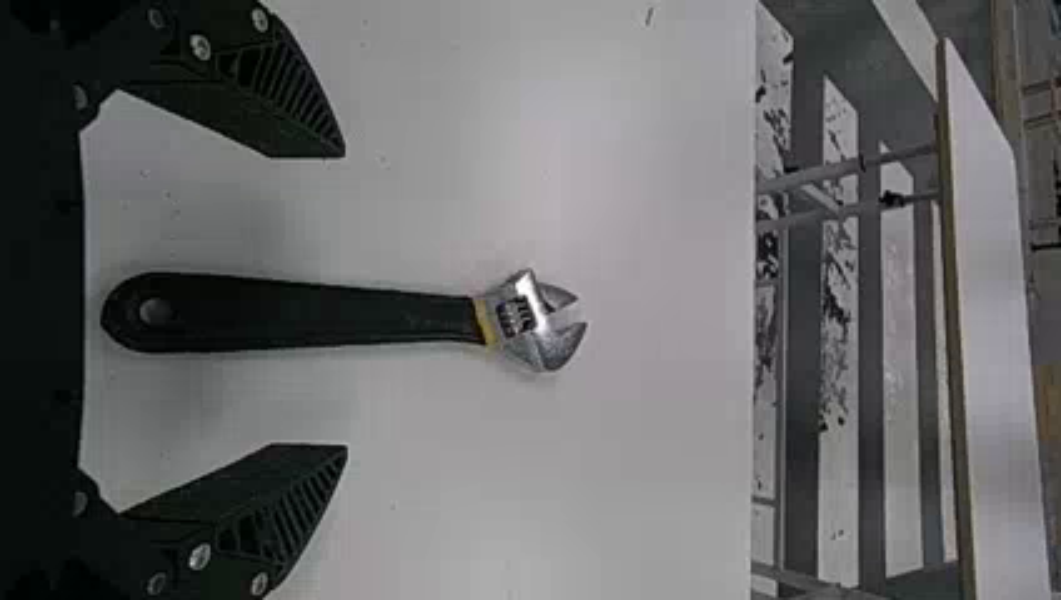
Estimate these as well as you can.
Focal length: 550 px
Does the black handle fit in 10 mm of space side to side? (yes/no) no
